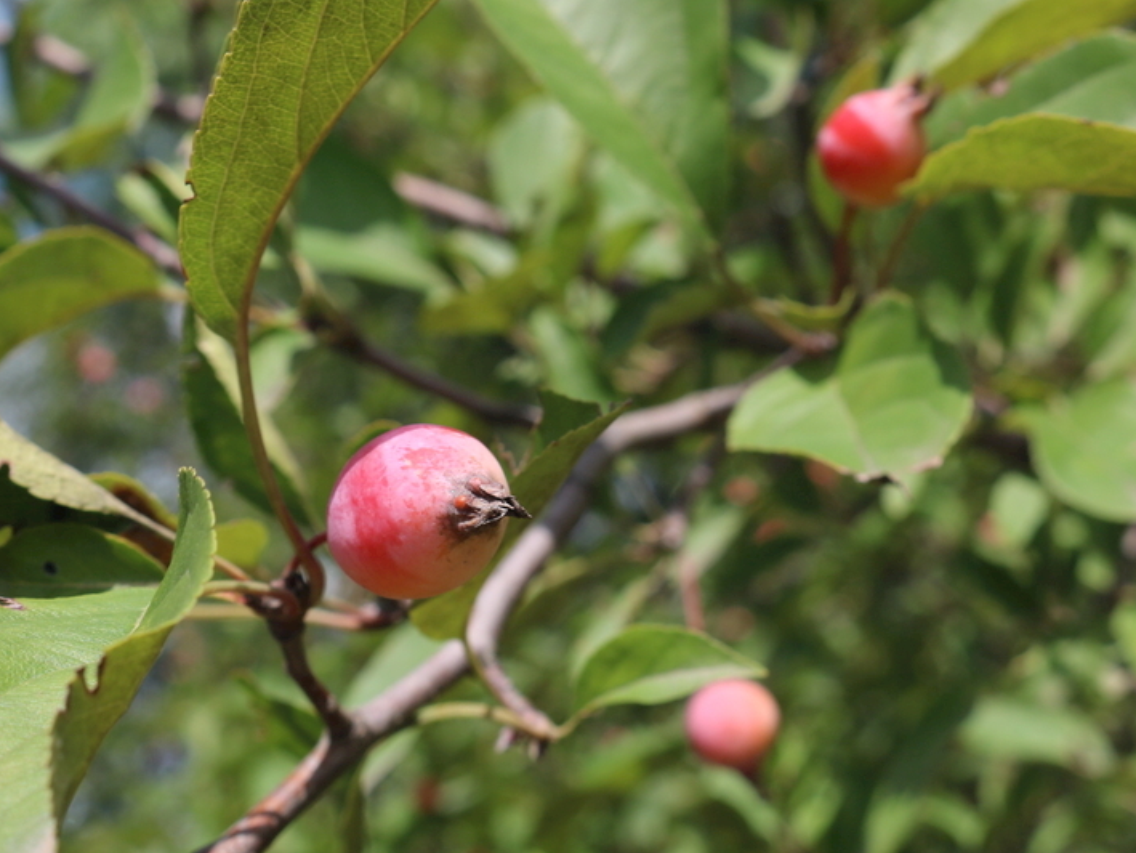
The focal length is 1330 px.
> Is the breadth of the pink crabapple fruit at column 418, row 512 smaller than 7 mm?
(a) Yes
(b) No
b
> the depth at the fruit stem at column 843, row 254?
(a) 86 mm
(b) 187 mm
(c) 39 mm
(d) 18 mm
b
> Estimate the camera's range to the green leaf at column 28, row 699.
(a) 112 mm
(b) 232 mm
a
